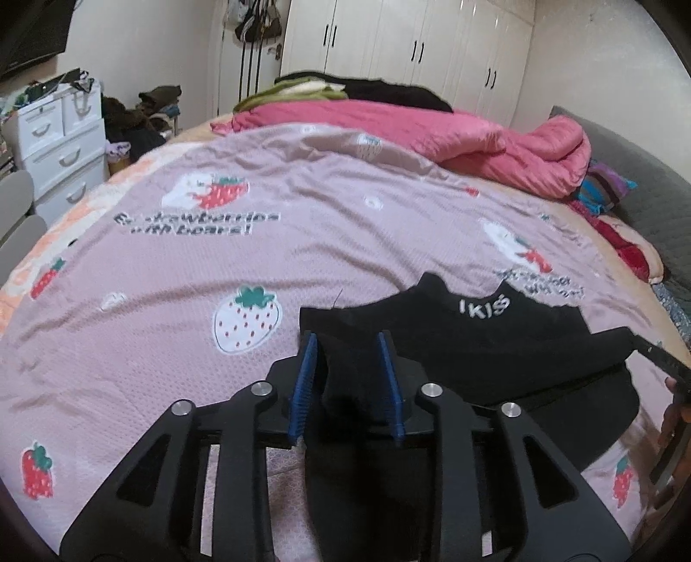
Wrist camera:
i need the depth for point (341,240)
Point (341,240) sits about 0.324 m away.
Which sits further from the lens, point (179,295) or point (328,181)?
Point (328,181) is the farther one.
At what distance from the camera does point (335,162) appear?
Somewhere near 0.493 m.
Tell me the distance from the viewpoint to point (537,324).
Around 0.271 m.
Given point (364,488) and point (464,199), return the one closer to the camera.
Pretty sure it's point (364,488).
